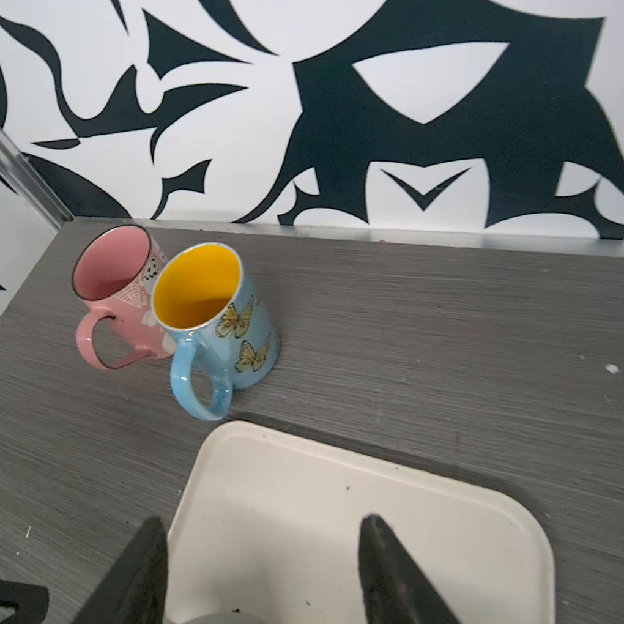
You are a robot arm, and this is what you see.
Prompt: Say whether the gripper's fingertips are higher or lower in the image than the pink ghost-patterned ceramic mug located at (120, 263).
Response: lower

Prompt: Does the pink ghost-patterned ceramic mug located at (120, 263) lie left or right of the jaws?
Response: left

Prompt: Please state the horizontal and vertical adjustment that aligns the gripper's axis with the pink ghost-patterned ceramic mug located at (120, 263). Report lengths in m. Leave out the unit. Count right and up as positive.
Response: -0.15, -0.07

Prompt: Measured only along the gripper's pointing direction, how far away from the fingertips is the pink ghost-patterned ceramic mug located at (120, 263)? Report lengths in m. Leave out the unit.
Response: 0.33

